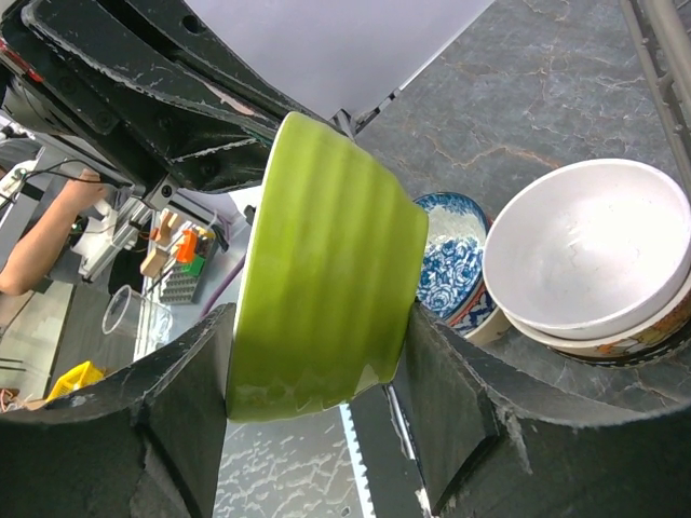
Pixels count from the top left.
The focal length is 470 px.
Prompt: If I'm looking through this camera, how far away is point x=640, y=37? Reply in plain English.
Response: 23.7 centimeters, roughly.

Prompt: What distance separates point x=120, y=271 from the camera? Reply in plain English.
Response: It's 132.0 centimeters away.

Prompt: Taking point x=214, y=479 as the reference, how far behind it is point x=162, y=107 in depth? Reply in plain English.
Response: That's about 8.7 centimeters.

Prompt: Along the optical axis, what's the offset from point x=273, y=128 to point x=134, y=267? Reply in plain English.
Response: The gap is 114.2 centimeters.

Prompt: How far away from the viewer does point x=591, y=79 sit? Reply in plain English.
Response: 44.6 centimeters or so.

